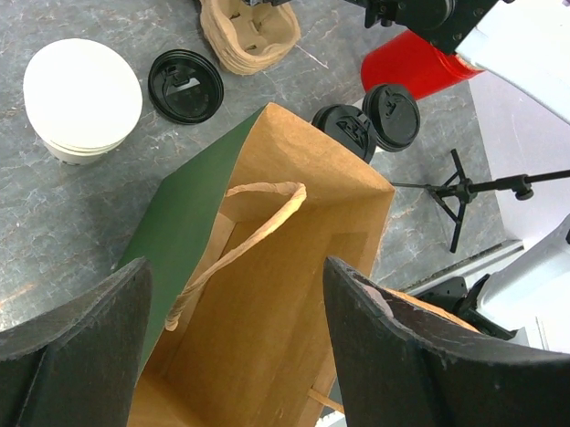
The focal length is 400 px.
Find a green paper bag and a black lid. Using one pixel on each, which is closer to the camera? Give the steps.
Green paper bag: at (247, 272), depth ≈ 37.5 cm
Black lid: at (184, 78), depth ≈ 48.9 cm
Comparison: 37.5 < 48.9
Answer: green paper bag
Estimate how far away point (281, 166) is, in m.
0.298
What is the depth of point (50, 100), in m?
0.301
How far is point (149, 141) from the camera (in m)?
0.480
